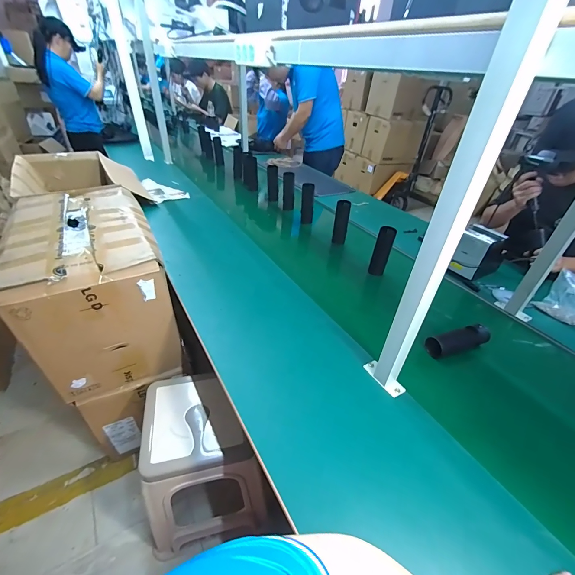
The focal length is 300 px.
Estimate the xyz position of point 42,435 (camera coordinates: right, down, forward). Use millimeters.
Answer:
(-1109, 676, 1320)

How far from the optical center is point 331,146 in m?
2.568

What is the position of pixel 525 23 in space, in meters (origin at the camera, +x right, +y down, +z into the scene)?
(0.245, -0.268, 0.324)

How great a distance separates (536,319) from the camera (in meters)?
0.970

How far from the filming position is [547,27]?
0.338m

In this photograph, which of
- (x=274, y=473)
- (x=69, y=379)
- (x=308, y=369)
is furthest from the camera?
(x=69, y=379)

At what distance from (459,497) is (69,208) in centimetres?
136.0

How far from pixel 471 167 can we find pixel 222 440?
0.809 m

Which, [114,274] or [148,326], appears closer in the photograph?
[114,274]

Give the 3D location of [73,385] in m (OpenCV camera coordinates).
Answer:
(-0.648, 0.303, 0.896)

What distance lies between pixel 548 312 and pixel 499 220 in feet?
1.702

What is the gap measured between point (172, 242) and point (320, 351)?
2.470 feet

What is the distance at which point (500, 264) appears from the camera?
3.721 ft

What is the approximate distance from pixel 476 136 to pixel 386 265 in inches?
27.89

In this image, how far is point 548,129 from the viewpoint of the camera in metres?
1.040

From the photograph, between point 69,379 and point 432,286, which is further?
point 69,379

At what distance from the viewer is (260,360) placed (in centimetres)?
76.6

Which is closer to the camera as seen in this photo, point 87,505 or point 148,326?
point 148,326

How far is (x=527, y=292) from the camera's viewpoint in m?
0.877

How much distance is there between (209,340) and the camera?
0.787 m

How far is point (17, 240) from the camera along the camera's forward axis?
880mm

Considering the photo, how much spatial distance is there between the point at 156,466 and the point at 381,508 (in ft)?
1.842

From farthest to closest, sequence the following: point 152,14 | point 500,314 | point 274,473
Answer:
point 152,14, point 500,314, point 274,473
